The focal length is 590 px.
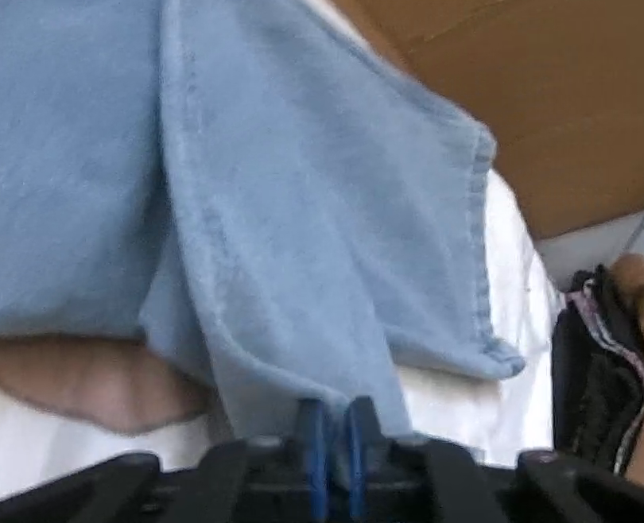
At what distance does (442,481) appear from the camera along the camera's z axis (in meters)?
0.088

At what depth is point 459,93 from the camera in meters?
0.455

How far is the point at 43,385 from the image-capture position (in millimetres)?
160

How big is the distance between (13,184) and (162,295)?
0.182ft

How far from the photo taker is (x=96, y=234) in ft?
0.511

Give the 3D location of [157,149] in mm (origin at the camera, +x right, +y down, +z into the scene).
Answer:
(-52, -35, 177)

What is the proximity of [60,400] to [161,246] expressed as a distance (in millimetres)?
57

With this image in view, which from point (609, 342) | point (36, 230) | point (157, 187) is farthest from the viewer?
point (609, 342)

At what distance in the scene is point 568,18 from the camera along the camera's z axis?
387mm

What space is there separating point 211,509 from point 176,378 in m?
0.121

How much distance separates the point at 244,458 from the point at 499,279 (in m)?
0.362

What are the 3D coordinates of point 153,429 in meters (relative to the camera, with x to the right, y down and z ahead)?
(-0.057, 0.056, 0.184)

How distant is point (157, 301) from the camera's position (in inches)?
6.70

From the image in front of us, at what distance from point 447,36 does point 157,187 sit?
0.329 metres

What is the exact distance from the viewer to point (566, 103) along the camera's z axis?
0.445 meters

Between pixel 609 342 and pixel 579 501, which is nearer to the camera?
pixel 579 501

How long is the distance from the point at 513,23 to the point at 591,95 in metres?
0.092

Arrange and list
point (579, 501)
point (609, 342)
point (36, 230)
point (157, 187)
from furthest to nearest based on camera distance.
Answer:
point (609, 342) → point (157, 187) → point (36, 230) → point (579, 501)

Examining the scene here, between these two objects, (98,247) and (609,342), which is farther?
(609,342)

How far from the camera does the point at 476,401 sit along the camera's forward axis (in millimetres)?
359

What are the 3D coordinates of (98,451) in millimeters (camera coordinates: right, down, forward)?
(-71, 60, 169)

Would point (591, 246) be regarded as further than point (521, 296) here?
Yes

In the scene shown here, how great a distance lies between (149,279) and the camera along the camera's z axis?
172 millimetres
